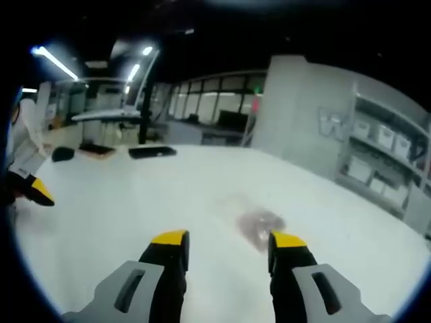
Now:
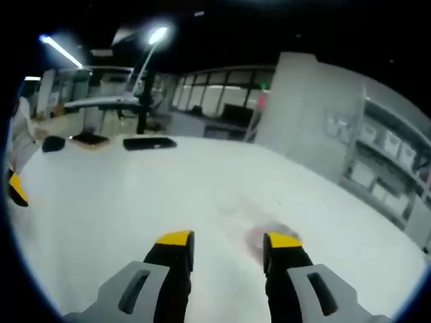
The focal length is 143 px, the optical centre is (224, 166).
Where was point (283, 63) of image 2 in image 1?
[275, 66]
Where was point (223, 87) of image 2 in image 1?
[218, 93]
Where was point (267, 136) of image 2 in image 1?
[262, 140]
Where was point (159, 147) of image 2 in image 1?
[161, 154]
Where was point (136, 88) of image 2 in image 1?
[138, 101]
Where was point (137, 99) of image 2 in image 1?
[139, 112]
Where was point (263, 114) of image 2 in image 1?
[257, 117]
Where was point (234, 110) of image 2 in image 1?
[229, 116]
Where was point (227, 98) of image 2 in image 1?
[222, 105]
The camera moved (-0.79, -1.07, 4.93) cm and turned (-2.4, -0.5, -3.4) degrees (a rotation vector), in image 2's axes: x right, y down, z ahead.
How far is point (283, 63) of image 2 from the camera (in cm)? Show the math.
Same point in image 1: (275, 66)
Lens distortion: too large to triangulate
Depth by eye ≈ 222.0 cm
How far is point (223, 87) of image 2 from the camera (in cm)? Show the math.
Same point in image 1: (218, 93)
Lens distortion: too large to triangulate
Depth by eye ≈ 359.4 cm
